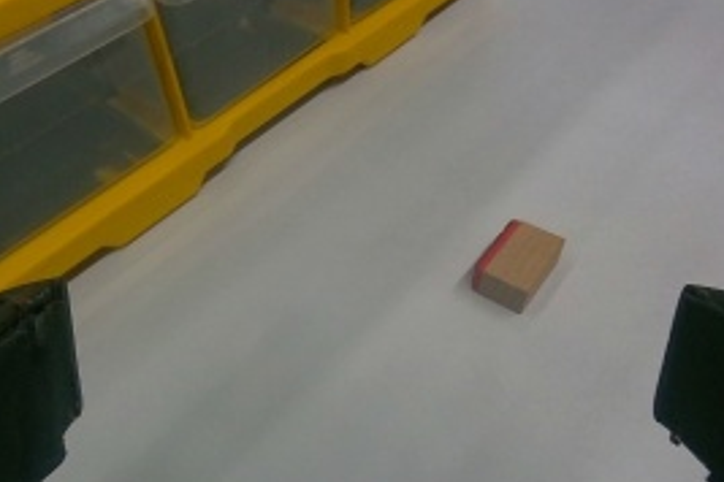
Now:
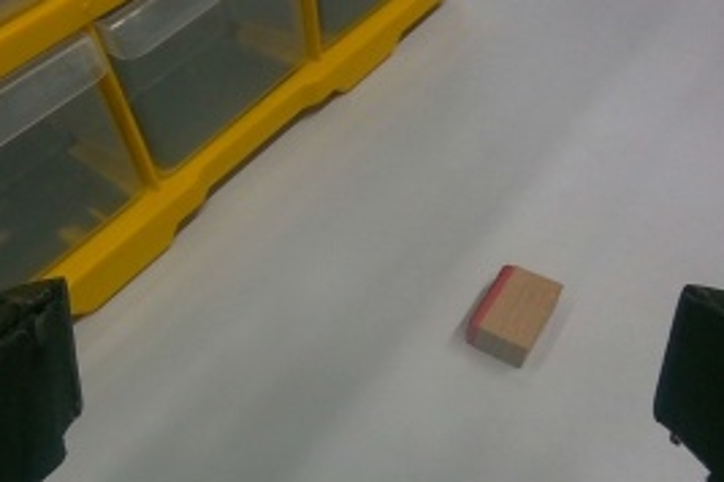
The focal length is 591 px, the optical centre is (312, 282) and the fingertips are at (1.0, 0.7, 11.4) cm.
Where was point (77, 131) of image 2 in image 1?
[116, 83]
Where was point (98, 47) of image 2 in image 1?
out of view
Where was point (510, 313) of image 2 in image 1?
[514, 262]
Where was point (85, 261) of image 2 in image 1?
[117, 197]
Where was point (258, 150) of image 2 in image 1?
[285, 114]
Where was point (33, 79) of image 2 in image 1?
[90, 13]
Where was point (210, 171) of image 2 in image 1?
[239, 127]
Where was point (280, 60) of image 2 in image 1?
[310, 30]
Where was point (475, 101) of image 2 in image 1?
[493, 80]
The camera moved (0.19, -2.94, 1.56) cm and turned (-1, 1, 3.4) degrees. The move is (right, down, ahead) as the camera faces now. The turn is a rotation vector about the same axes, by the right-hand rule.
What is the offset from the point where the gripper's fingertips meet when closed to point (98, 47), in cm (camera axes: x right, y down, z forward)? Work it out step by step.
Same point in image 1: out of view, so can't triangulate
Depth by eye ≈ 21.6 cm
Right of the camera = (x - centre x) * depth / focal length = (98 - 312) * 21.6 / 591 = -7.8 cm
Down from the camera = (y - centre y) * depth / focal length = (47 - 282) * 21.6 / 591 = -8.6 cm
Offset = (right, down, depth) - fingertips = (-7.8, -8.6, 21.6) - (1.0, 0.7, 11.4) = (-8.8, -9.3, 10.2) cm
Is that point where the fingertips would close? no
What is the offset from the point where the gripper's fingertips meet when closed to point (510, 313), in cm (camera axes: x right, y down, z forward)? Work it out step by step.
Same point in image 1: (514, 262)
Lens distortion: small
Corrected for the turn = (514, 262) rotated by (1, -1, -3.4) degrees = (501, 240)
Disparity in y = 240 - 313 = -73 px
Pixels from centre = 240 - 282 = -42 px
Depth = (focal length * move down - pixels from centre * move ahead) / disparity = (591 * (-2.94) - (-42) * 1.56) / (-73) = (-1737.54 - (-65.52)) / (-73) = -1672.02 / (-73) = 22.9 cm
Right of the camera = (x - centre x) * depth / focal length = (510 - 312) * 22.9 / 591 = 7.7 cm
Down from the camera = (y - centre y) * depth / focal length = (313 - 282) * 22.9 / 591 = 1.2 cm
Offset = (right, down, depth) - fingertips = (7.7, 1.2, 22.9) - (1.0, 0.7, 11.4) = (6.7, 0.5, 11.5) cm
Is that point where the fingertips would close? no
